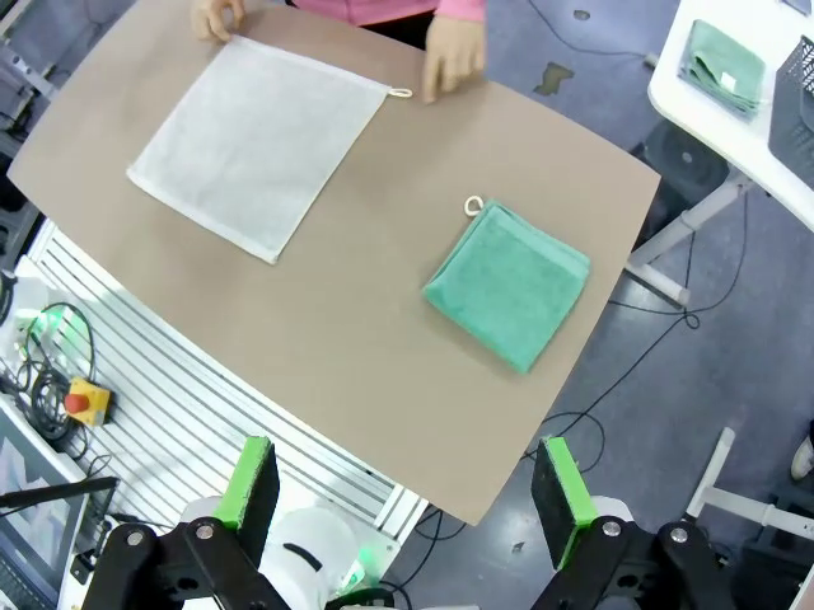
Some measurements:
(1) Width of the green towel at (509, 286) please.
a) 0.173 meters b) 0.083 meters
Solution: a
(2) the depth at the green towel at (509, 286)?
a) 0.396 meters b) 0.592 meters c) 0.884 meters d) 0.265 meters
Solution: b
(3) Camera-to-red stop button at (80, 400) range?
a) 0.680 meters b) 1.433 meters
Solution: a
